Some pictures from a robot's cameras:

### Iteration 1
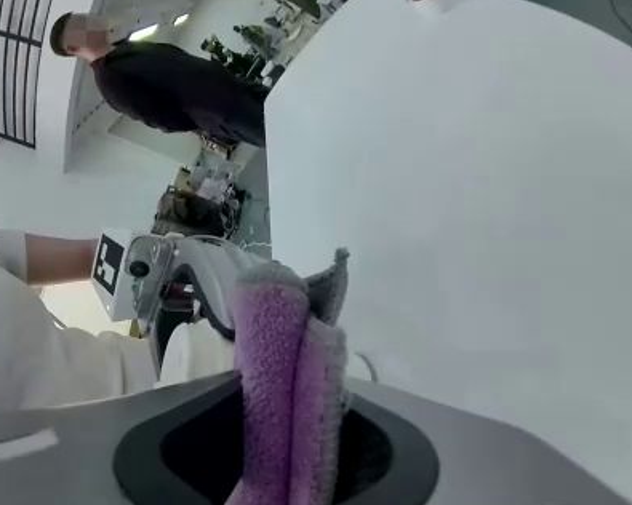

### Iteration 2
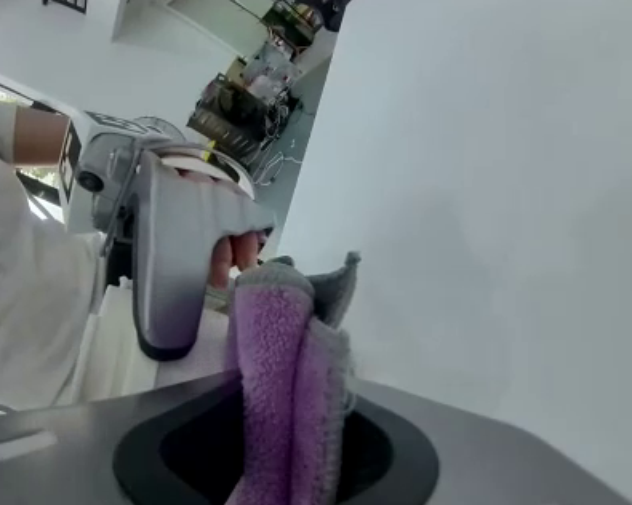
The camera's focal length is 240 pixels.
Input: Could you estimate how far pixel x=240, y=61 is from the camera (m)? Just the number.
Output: 3.35
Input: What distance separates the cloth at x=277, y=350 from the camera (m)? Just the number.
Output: 0.07
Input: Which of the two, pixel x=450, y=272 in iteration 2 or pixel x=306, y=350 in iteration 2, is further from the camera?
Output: pixel x=450, y=272 in iteration 2
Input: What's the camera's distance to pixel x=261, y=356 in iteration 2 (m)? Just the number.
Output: 0.07
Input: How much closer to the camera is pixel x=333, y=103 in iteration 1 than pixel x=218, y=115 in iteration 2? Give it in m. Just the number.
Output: 1.99
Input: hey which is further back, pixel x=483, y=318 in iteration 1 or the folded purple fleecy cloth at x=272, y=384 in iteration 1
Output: pixel x=483, y=318 in iteration 1
